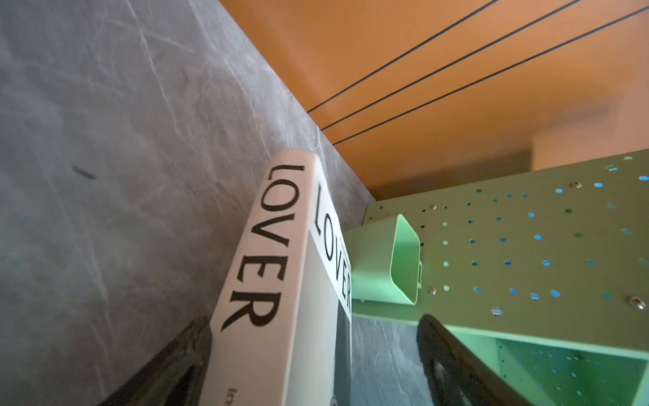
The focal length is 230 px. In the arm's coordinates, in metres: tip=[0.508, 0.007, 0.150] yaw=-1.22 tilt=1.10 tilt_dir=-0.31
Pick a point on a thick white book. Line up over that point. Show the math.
Thick white book: at (280, 326)
Where the gripper would land: (179, 308)
Offset right in the image ≈ -0.011 m (measured in the arm's xy plane; from this camera angle, the point appears right of the landing spot)
Offset up in the image ≈ 0.002 m
Image right, in the arm's axes = (cos(yaw), sin(yaw)) = (cos(-1.22), sin(-1.22)) = (0.344, -0.939)
Image up, in the arm's axes = (-sin(yaw), cos(yaw)) = (0.939, 0.344)
Move = offset right * image right + offset up * image up = -0.011 * (0.344, -0.939) + 0.002 * (0.939, 0.344) = (-0.002, 0.011) m
Goal = tip + move = (0.508, 0.007) + (-0.002, 0.011) = (0.506, 0.018) m
Length of the move = sqrt((-0.002)^2 + 0.011^2) = 0.011 m
Already lined up (within 0.02 m)? 0.011 < 0.02, so yes
